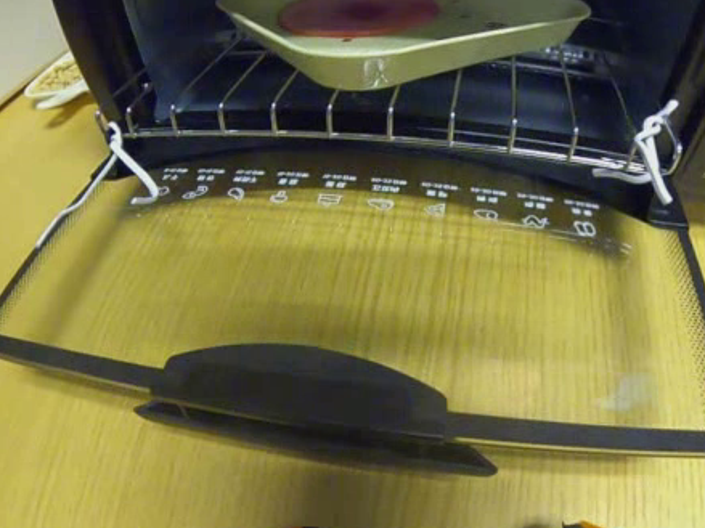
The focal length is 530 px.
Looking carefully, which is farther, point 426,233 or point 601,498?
point 426,233

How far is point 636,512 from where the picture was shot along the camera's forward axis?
0.475ft

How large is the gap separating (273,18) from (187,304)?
156mm

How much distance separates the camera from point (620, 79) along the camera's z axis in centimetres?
23.2

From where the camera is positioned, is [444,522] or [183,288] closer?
[444,522]

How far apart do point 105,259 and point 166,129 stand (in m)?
0.075

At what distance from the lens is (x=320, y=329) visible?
0.205 meters

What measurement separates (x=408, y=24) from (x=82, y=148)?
0.223 meters

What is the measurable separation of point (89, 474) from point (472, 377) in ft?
0.523

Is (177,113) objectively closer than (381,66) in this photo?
No

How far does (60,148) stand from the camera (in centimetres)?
31.3

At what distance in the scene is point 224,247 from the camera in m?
0.237

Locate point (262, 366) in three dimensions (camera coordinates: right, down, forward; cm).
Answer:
(-2.7, 3.4, 15.2)

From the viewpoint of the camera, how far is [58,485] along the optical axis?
17.3cm

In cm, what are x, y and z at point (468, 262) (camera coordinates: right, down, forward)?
(4.9, -0.1, 22.1)

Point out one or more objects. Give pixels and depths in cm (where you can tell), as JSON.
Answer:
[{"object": "black toaster oven", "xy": [484, 21]}, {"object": "pale tray", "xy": [407, 28], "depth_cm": 20.6}]

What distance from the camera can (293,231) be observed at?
240mm

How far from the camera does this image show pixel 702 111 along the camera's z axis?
170 mm
